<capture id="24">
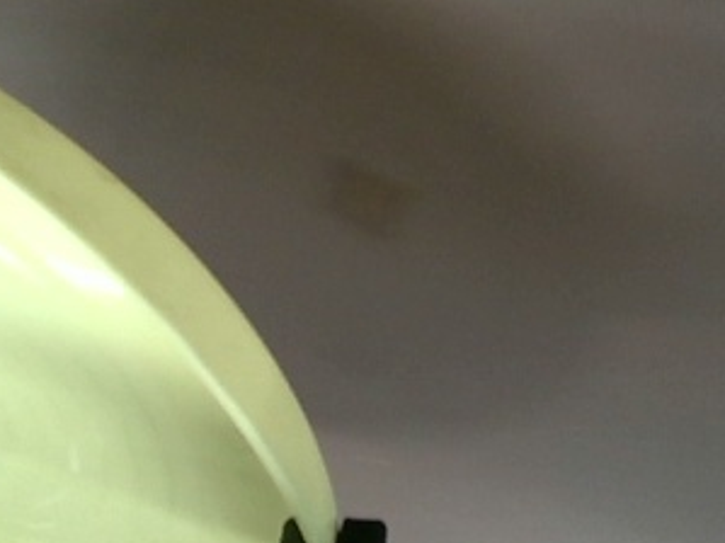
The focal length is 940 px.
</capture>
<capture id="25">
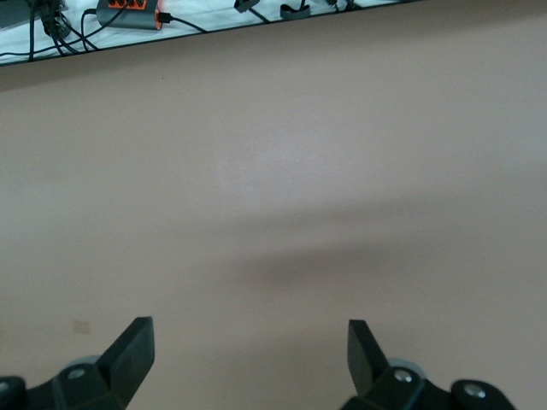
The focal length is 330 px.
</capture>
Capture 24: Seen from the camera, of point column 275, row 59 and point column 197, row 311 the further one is point column 275, row 59.
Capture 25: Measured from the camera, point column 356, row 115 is 52.0 centimeters away.
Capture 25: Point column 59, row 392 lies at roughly 9.7 centimeters from the camera.
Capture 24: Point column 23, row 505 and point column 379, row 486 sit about 20.2 centimeters from each other.
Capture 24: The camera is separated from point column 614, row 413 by 32.7 centimeters.
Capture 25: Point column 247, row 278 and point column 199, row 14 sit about 42.9 centimeters from each other.
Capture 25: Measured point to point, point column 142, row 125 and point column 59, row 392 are 50.8 centimeters apart.
